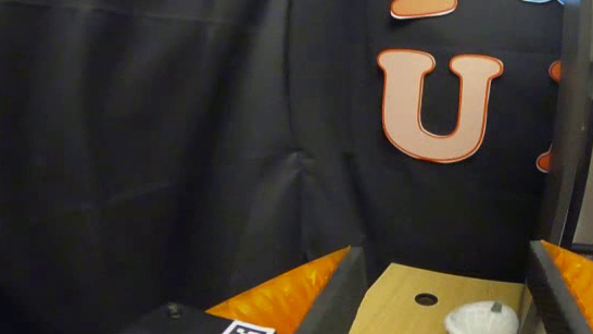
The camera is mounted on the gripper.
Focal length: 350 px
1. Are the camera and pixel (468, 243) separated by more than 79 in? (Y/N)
N
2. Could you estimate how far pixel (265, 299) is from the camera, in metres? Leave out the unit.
0.120
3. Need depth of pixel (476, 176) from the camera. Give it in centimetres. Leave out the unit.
76.2
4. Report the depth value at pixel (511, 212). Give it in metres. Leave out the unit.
0.741
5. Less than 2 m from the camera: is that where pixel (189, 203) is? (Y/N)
Y
